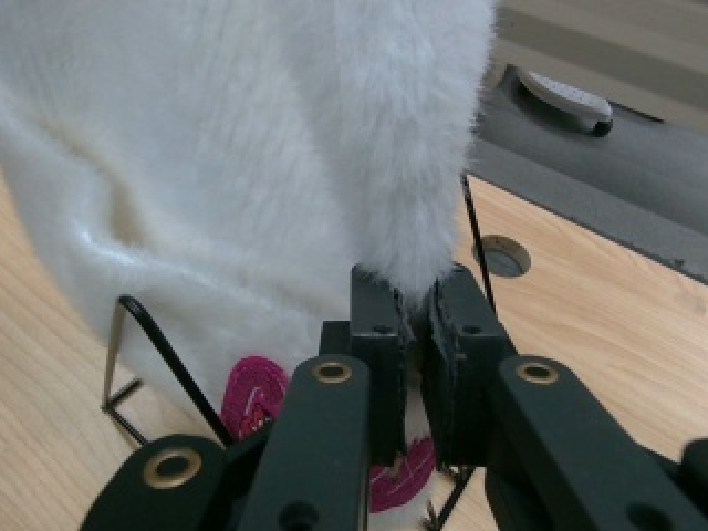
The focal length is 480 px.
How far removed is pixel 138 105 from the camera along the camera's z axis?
0.537 ft

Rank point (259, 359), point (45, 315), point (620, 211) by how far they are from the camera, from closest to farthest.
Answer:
point (259, 359)
point (45, 315)
point (620, 211)

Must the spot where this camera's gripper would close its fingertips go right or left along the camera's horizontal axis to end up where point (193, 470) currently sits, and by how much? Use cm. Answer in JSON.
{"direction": "left", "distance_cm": 3.1}

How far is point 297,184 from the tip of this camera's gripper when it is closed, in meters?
0.043

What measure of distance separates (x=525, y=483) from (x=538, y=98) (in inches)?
81.44

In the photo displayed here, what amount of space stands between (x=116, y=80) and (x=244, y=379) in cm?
11.1

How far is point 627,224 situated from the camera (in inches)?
54.74

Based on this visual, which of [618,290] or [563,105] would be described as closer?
[618,290]

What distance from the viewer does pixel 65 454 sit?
0.264 meters

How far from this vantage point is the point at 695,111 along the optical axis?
44.38 inches

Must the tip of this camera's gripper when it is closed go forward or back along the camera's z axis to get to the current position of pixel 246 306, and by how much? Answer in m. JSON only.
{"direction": "forward", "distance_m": 0.057}

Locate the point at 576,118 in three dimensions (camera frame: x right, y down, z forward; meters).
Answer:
(0.843, -0.558, 1.791)

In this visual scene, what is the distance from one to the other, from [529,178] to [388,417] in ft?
5.125

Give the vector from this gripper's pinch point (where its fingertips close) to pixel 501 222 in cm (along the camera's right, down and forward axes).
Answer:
(12.0, -4.5, 31.6)

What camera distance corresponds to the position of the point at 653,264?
406 mm

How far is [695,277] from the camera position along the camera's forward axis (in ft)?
4.157

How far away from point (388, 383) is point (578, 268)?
14.31 inches

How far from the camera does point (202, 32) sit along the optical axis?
0.125 m

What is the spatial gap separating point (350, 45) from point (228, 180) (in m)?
0.078

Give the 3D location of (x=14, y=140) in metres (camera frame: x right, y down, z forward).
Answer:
(-0.125, -0.046, 0.179)

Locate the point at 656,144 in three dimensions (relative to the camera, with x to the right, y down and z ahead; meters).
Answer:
(1.095, -0.437, 1.702)

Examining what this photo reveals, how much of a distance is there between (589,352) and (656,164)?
5.236ft

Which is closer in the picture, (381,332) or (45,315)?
(381,332)

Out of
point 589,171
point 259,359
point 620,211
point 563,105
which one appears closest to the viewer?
point 259,359

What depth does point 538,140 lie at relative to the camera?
1.669 meters

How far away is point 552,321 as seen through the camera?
1.165 feet

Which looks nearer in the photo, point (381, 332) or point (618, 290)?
point (381, 332)
